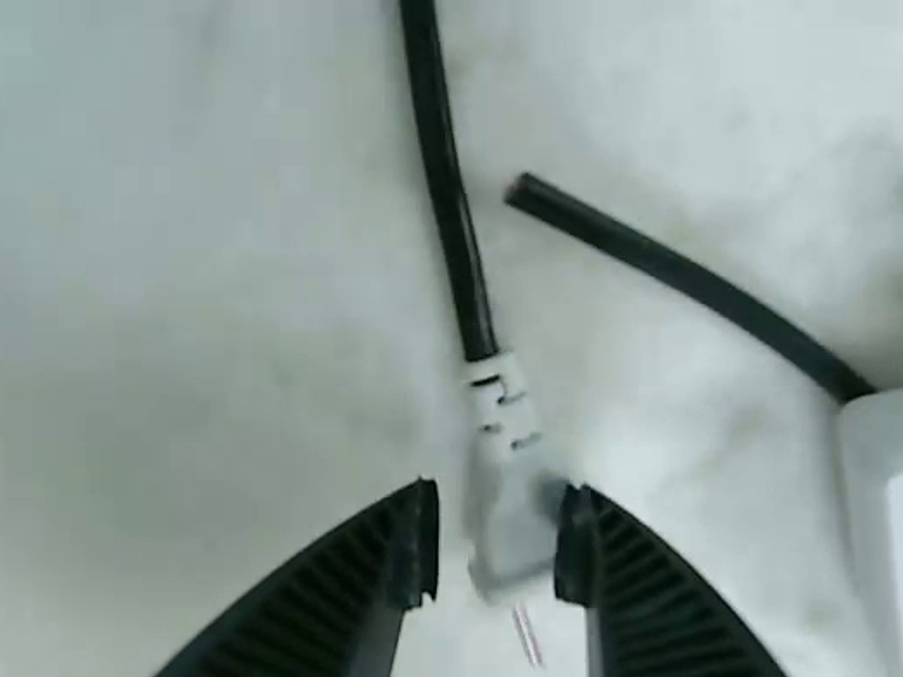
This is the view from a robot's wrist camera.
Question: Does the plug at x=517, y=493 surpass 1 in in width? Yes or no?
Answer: no

